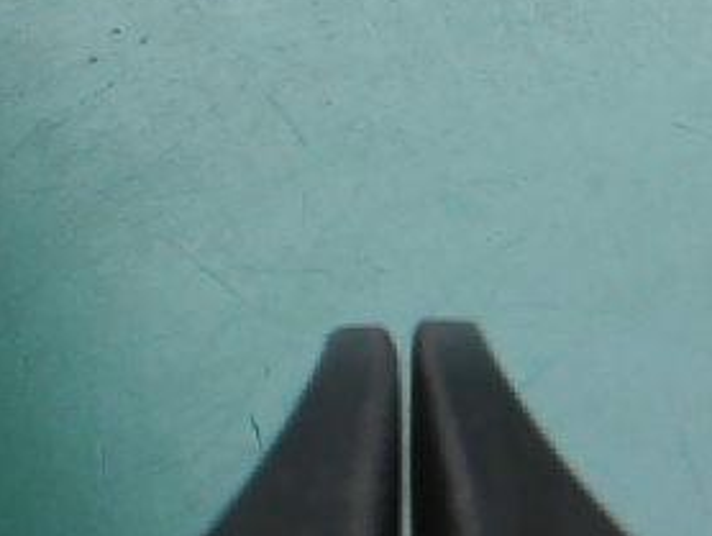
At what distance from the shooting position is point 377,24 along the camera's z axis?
0.405m

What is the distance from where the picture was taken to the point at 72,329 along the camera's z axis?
1.147 feet

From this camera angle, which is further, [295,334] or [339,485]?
[295,334]

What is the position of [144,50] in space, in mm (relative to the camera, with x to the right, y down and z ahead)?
(-68, -70, 405)

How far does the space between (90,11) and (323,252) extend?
0.418ft

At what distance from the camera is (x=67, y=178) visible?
1.241 feet

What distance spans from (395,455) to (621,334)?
0.245 meters

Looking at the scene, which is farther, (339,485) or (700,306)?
(700,306)

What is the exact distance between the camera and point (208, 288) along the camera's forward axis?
35.4cm

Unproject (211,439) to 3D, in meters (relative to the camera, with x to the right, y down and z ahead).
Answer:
(-0.036, 0.042, 0.330)

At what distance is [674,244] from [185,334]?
136 millimetres

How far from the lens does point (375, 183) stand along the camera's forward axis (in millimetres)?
369

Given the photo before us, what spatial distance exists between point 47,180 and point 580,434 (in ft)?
0.559

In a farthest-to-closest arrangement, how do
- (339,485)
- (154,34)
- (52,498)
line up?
(154,34) > (52,498) > (339,485)

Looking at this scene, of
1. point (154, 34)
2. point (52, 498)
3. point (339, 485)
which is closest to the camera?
point (339, 485)

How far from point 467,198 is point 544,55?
0.200ft

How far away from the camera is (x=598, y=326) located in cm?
33.8

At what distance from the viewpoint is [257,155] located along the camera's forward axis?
0.378 meters

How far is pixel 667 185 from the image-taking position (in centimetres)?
36.1

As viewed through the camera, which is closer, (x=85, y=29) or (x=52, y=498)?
(x=52, y=498)

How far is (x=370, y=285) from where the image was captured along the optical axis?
0.351 m

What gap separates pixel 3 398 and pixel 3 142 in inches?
3.42

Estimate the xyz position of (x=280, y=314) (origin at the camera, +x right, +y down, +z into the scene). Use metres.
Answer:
(-0.020, 0.012, 0.348)
